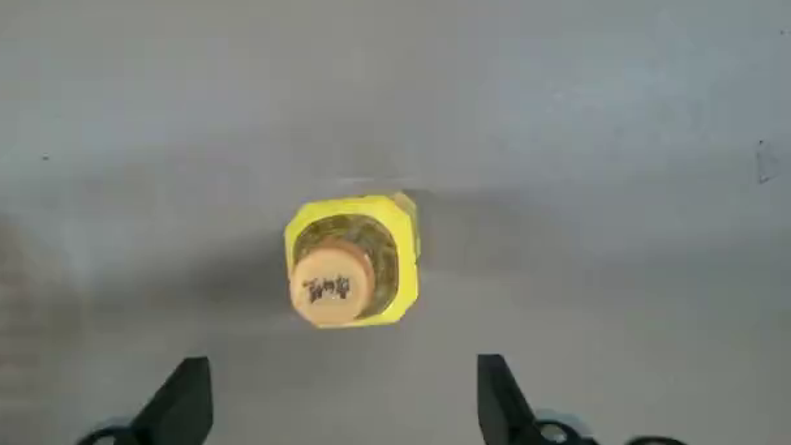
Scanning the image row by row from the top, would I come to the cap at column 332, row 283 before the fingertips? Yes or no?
yes
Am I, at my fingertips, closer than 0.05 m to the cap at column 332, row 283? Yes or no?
yes
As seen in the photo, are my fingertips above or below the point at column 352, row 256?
below
